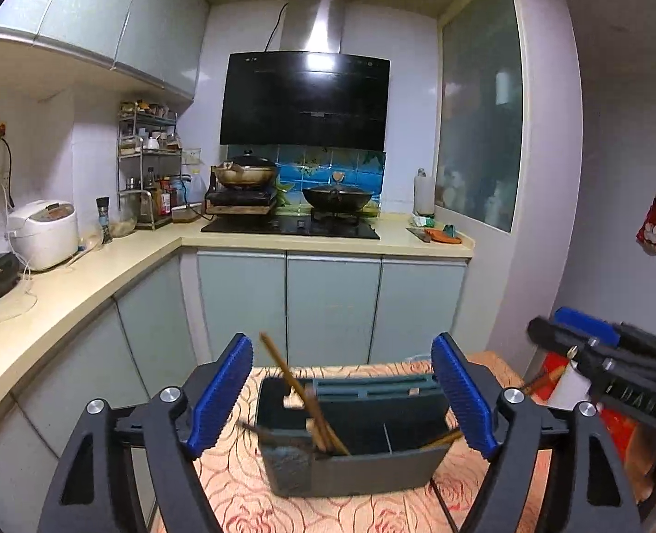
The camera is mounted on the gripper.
Relative to the camera, the spot at (566, 302) sits at a depth of 1.685 m.
Of the spot at (401, 104) and the spot at (315, 296), the one with the larger depth is the spot at (401, 104).
The camera sees the spot at (352, 325) at a depth of 1.173 m.
The camera is separated from the spot at (205, 39) by 1.164 m.
